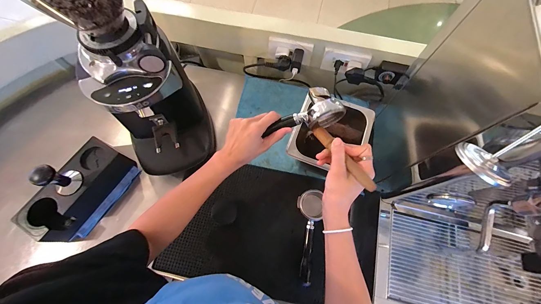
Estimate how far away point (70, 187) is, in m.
0.483
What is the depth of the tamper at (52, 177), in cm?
49.3
